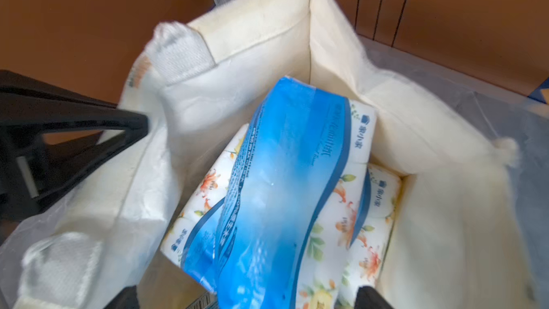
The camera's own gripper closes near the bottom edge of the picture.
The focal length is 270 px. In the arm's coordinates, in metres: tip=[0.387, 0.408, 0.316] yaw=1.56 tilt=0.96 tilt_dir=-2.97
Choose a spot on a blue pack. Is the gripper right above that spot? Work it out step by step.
Blue pack: pixel (269, 203)
Where the gripper would land: (276, 301)
Gap right in the image ≈ -0.001 m
Gap up in the image ≈ 0.047 m
Image right, in the arm's axes = (cos(yaw), sin(yaw)) = (cos(1.56), sin(1.56)) = (0.011, 1.000)
Image up, in the arm's axes = (-sin(yaw), cos(yaw)) = (-1.000, 0.011)
Move = gap right × image right + gap up × image up = -0.001 × (0.011, 1.000) + 0.047 × (-1.000, 0.011) = (-0.047, 0.000) m
Goal = tip + move = (0.387, 0.408) + (-0.047, 0.000) = (0.340, 0.408) m
Distance to move = √((-0.047)² + 0.000²) = 0.047 m
Lined up (within 0.02 m)? 0.047 ≥ 0.02, so no
